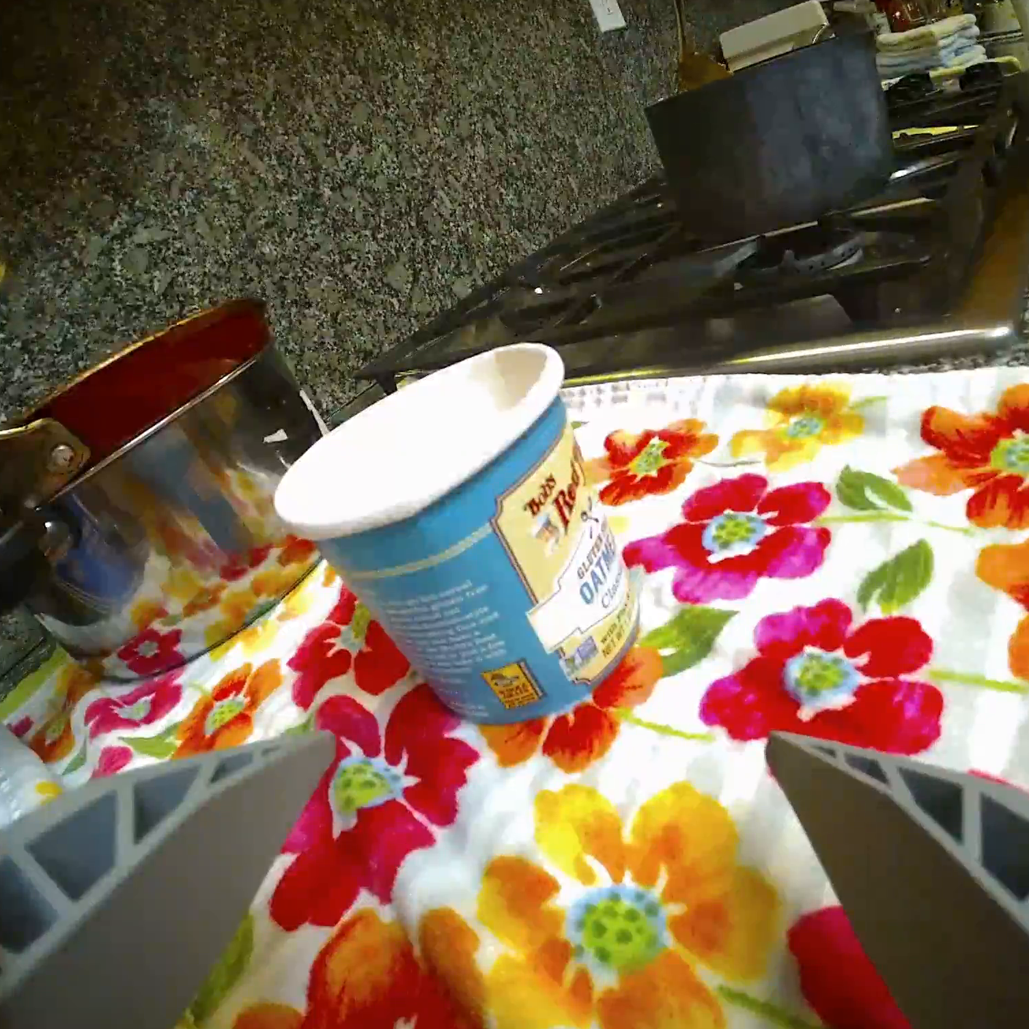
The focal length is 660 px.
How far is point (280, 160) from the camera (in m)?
0.576
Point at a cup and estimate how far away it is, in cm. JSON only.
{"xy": [477, 544], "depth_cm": 15.3}
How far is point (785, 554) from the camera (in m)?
0.200
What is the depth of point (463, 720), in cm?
19.9
